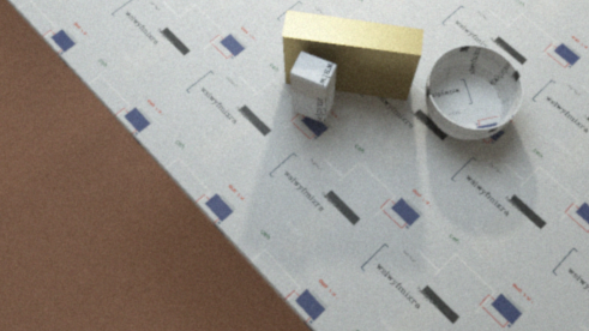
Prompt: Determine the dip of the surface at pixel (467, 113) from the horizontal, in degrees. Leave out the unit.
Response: 0

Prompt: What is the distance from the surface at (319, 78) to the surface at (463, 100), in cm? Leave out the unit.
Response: 20.2

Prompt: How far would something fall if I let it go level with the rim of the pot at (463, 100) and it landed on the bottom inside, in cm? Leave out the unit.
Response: 5.2

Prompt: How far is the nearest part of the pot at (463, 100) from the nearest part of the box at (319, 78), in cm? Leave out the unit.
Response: 10.7

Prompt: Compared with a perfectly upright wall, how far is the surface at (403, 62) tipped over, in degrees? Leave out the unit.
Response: 0

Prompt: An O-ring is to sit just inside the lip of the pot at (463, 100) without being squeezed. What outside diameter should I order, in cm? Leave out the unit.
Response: 10.7

